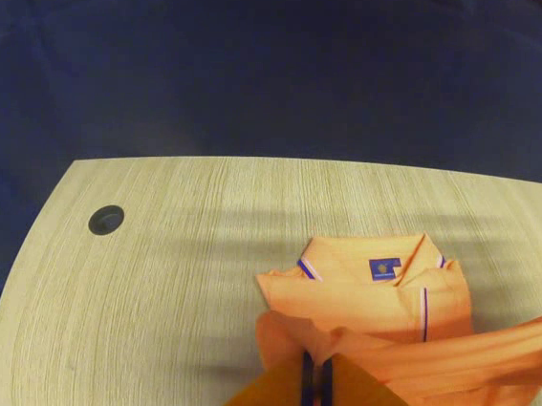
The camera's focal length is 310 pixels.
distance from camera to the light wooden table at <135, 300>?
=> around 31.6 centimetres
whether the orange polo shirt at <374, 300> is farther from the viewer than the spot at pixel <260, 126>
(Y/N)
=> N
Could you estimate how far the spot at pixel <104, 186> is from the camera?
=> around 46.3 centimetres
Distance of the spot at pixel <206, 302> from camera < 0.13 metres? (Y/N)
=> N
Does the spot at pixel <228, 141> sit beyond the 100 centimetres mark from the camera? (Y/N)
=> N
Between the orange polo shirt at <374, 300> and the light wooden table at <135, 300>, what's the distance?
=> around 27.3 centimetres
